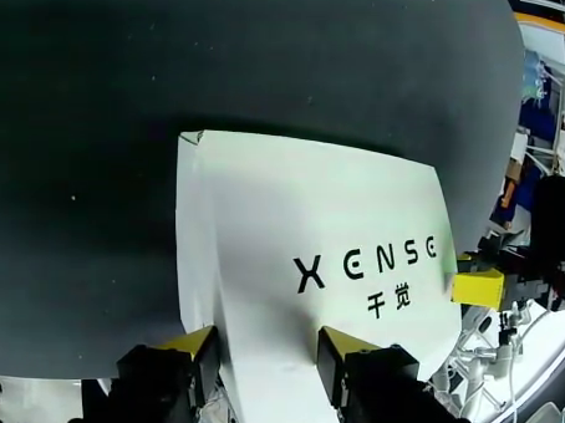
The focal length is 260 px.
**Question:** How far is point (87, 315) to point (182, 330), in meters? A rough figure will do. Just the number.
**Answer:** 0.08

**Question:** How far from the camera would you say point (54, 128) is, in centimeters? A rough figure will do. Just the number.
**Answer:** 10

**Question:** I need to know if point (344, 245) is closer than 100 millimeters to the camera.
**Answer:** no

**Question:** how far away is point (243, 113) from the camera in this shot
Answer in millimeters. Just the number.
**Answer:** 148

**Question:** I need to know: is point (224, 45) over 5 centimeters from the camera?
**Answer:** yes

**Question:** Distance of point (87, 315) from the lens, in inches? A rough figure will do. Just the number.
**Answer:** 6

